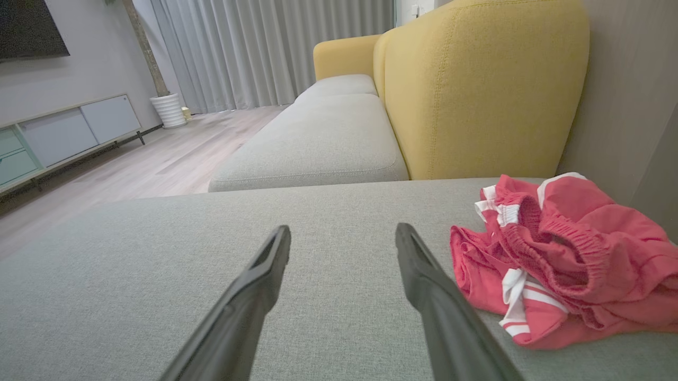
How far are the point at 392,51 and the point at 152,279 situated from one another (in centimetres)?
113.9

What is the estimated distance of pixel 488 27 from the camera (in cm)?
44.7

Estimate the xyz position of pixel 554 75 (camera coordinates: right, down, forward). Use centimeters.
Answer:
(39.8, -25.3, 46.6)

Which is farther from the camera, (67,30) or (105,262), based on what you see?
(67,30)

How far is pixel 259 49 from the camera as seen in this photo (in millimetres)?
3372

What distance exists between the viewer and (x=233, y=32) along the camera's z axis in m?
3.267

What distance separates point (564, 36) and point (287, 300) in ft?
2.067

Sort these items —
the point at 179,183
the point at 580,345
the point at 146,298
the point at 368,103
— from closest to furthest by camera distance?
the point at 580,345
the point at 146,298
the point at 368,103
the point at 179,183

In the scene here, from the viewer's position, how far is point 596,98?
1.541 ft

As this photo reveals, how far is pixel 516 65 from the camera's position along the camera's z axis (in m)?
0.465

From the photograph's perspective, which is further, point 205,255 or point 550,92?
point 550,92

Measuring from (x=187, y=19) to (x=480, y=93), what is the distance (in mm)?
4134

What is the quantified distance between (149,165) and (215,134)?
0.766 m

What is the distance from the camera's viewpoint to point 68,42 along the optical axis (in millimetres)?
2132

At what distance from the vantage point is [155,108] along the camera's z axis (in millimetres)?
3090

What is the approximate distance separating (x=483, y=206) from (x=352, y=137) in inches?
22.43

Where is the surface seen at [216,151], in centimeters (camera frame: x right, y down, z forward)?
(-99.6, -48.9, 211.4)

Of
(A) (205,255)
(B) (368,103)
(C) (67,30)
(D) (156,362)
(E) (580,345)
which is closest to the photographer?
(E) (580,345)

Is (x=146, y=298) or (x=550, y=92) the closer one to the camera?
(x=146, y=298)

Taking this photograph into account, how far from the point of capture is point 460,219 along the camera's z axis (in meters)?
0.361

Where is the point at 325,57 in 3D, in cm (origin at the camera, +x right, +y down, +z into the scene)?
(-14.0, -155.9, 262.5)

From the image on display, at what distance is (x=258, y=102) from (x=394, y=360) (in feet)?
13.438

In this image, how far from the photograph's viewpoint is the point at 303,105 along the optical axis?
1.349m
